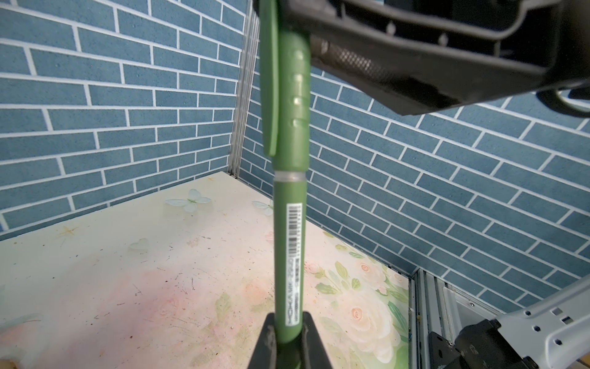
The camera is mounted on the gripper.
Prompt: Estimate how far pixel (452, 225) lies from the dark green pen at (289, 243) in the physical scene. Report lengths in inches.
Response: Roughly 25.6 in in a straight line.

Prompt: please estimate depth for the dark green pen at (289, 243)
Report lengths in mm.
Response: It's roughly 71 mm from the lens.

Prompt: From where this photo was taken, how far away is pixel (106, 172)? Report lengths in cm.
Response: Looks like 46.5 cm.

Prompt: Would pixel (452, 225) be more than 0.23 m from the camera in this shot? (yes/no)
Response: Yes

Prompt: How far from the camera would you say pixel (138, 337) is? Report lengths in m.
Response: I'd say 0.308 m.

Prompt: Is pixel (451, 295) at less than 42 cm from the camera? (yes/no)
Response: No

